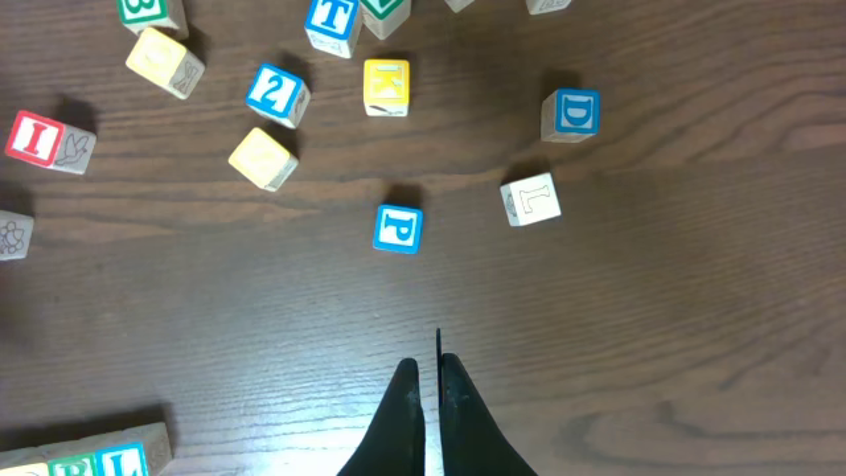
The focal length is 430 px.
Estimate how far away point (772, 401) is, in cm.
33.9
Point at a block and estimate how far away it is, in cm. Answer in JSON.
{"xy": [160, 60], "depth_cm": 27.8}
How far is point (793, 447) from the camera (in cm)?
34.1
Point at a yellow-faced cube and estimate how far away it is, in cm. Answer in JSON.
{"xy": [386, 72], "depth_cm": 28.8}
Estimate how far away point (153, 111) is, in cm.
30.9
